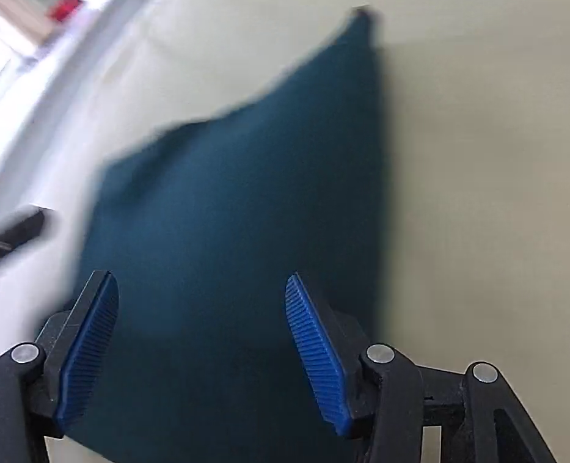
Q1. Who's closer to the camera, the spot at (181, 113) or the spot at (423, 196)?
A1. spot at (423, 196)

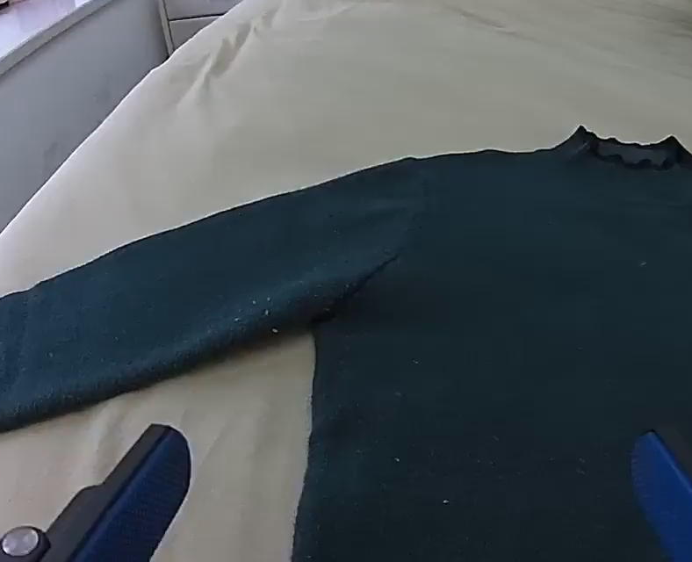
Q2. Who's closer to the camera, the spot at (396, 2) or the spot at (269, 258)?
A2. spot at (269, 258)

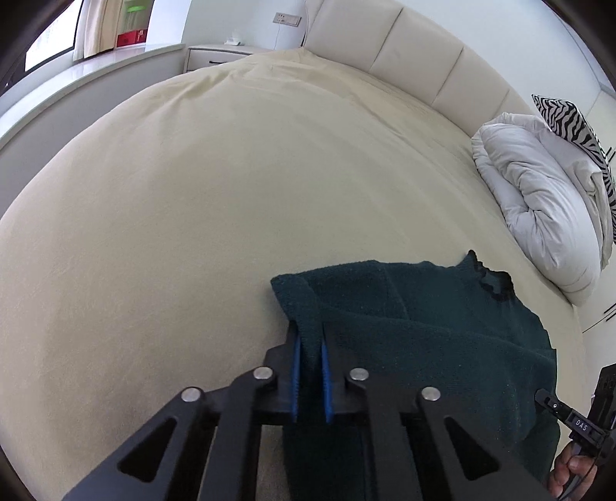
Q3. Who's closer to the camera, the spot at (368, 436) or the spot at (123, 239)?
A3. spot at (368, 436)

